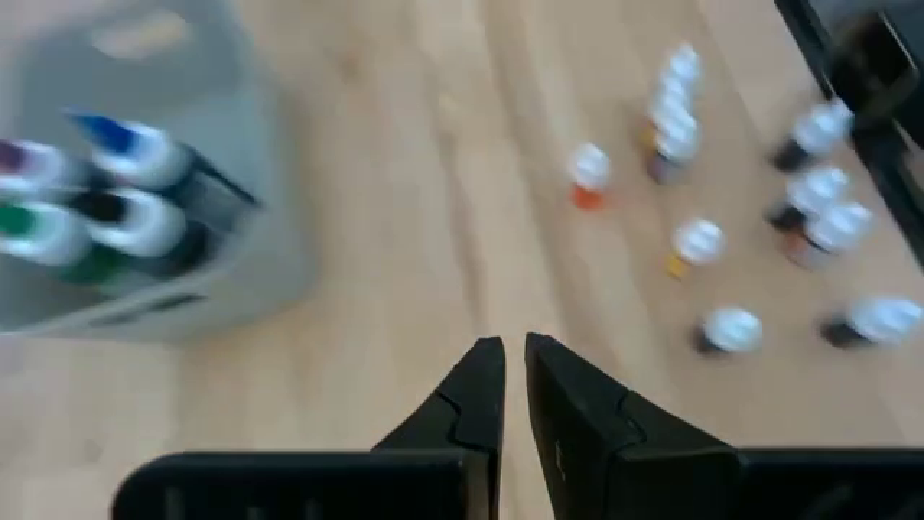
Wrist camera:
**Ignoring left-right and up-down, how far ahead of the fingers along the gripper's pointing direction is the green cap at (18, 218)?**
10.1 cm

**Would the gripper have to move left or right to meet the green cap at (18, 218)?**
left

